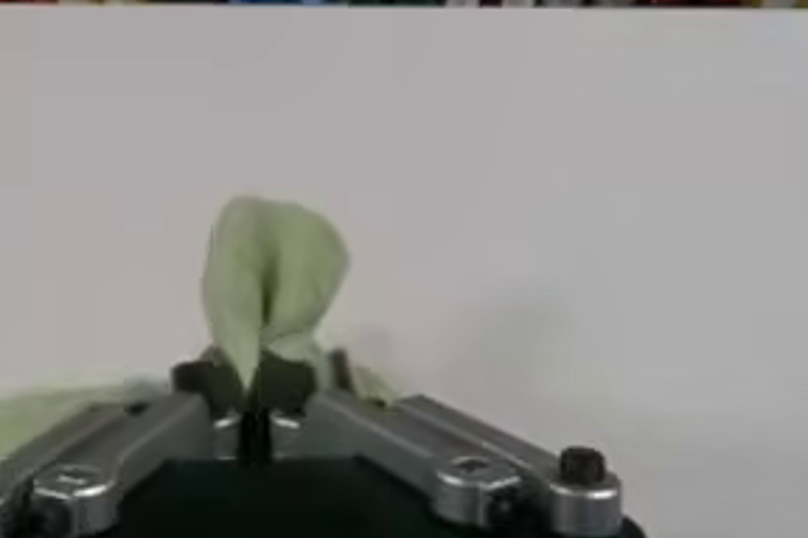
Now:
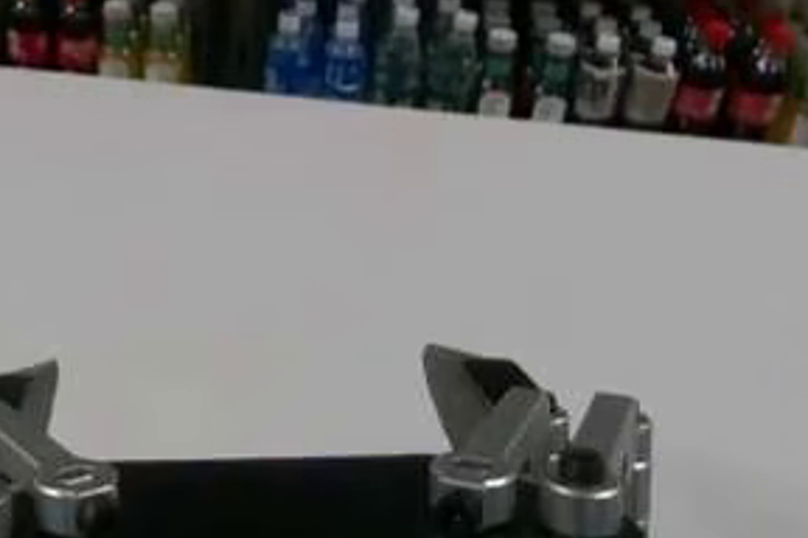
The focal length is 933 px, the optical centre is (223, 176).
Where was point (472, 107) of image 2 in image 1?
[440, 5]
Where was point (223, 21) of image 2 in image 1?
out of view
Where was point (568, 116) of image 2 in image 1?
[537, 6]
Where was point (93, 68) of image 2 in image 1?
[51, 1]
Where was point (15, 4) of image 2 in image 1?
out of view
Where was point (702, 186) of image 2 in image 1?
[661, 57]
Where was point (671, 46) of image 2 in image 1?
out of view
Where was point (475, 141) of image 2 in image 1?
[429, 33]
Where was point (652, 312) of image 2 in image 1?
[612, 186]
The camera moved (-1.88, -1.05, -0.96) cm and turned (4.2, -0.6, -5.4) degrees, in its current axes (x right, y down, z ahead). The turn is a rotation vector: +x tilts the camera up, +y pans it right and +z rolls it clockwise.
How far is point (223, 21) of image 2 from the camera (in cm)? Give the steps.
In image 1: out of view, so can't triangulate
Depth by eye ~ 126.6 cm
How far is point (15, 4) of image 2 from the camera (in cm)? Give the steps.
In image 1: out of view, so can't triangulate
Depth by eye ~ 136.7 cm
